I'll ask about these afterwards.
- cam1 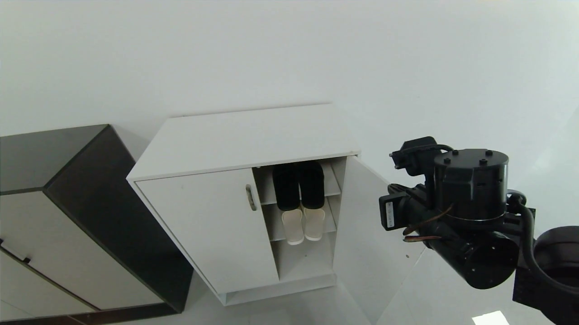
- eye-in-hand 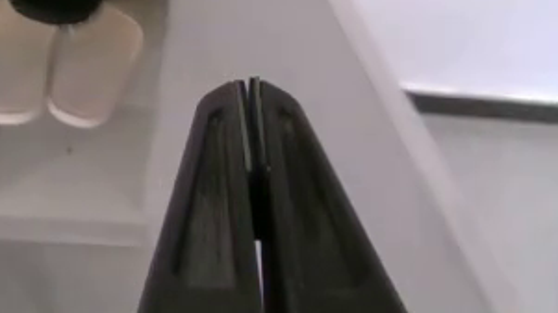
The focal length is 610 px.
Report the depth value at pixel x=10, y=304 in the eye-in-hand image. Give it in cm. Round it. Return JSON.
{"answer_cm": 89}
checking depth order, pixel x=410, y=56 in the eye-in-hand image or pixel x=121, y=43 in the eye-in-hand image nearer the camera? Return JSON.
{"answer": "pixel x=121, y=43 in the eye-in-hand image"}
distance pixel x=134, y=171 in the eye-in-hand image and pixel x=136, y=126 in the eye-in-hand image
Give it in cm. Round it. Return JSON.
{"answer_cm": 7}
